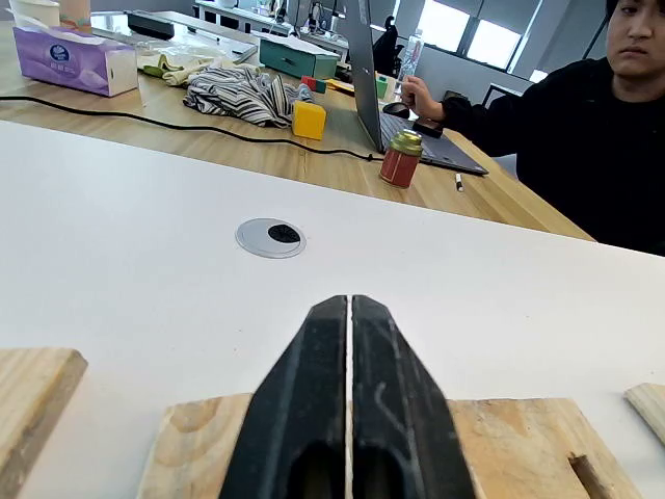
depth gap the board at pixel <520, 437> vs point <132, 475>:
1.0 in.
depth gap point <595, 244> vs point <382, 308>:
14.5 in.
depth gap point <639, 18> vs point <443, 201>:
3.6 in.
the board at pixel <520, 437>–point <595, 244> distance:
16.6 in.
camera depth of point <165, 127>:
18.1 in.
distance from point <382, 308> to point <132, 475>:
5.2 in.
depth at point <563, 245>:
16.6 in.
